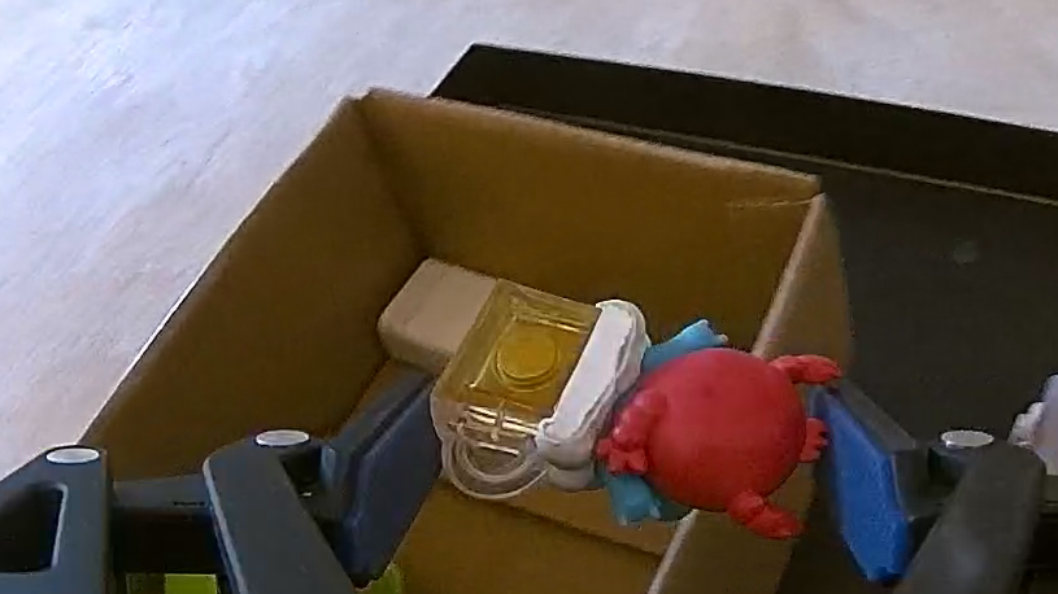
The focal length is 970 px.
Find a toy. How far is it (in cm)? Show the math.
Position in the image: (718, 427)
Edges: (694, 507), (738, 351)
Size in the image = sqrt((738 - 694)**2 + (507 - 351)**2) = 162 px
Real size ~ 2.1 cm
Depth = focal length * real size / size in the image = 970 * 2.1 / 162 = 12.6 cm
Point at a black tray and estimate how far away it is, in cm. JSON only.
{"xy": [1006, 257], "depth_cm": 33.7}
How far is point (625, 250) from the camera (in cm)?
29.3
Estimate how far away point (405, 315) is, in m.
0.323
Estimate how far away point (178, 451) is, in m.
0.248
